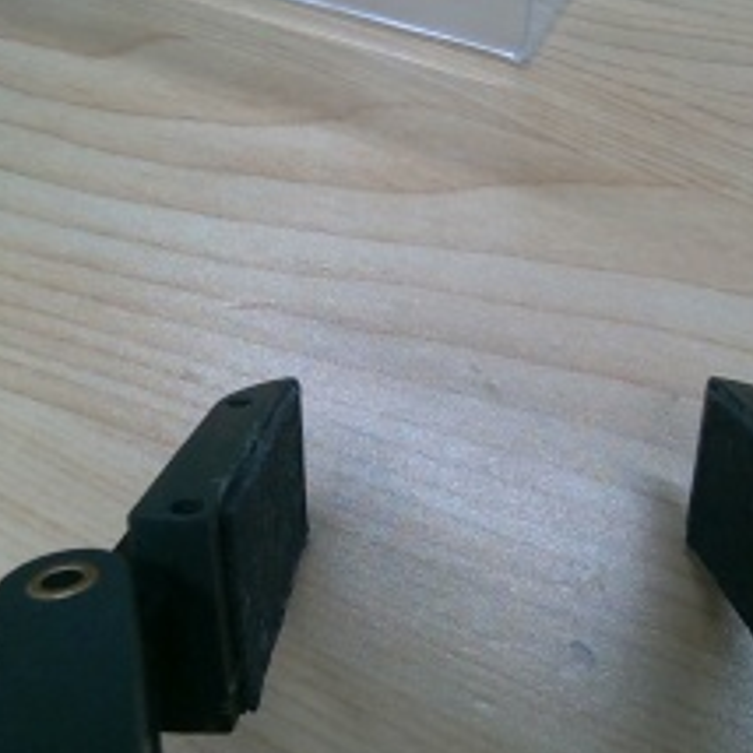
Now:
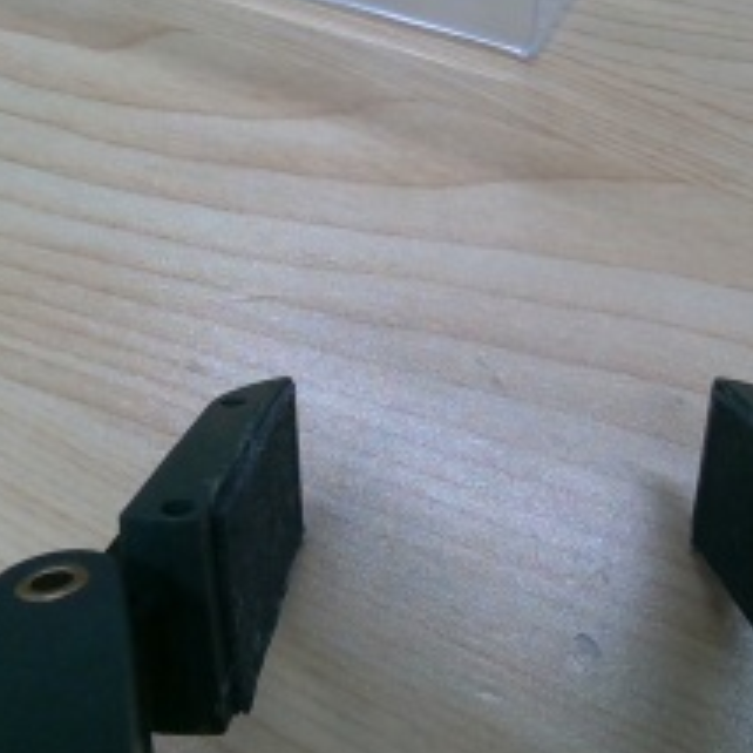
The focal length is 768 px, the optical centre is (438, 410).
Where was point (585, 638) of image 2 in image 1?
[581, 646]
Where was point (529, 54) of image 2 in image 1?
[521, 58]
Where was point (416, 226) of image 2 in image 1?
[410, 233]
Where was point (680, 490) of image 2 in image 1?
[675, 496]
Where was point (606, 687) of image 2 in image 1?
[602, 696]
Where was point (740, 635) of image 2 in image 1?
[736, 642]
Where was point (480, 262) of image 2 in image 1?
[474, 268]
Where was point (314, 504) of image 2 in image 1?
[308, 513]
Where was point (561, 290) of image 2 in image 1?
[555, 295]
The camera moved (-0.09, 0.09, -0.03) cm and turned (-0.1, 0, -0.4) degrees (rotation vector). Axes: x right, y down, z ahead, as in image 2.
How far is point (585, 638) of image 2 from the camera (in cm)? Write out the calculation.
Same point in image 1: (581, 646)
Lens distortion: small
Without the rotation = (581, 646) rotated by (0.1, 0, 0.4) degrees = (579, 646)
Disparity in y = 646 - 638 = 8 px, too small to triangulate
Estimated depth ≈ 10.2 cm
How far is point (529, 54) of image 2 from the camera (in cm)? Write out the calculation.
Same point in image 1: (521, 58)
Lens distortion: small
Without the rotation = (521, 58) rotated by (0.1, 0, 0.4) degrees = (524, 57)
Disparity in x = 524 - 529 = -5 px, too small to triangulate
Estimated depth ≈ 16.1 cm
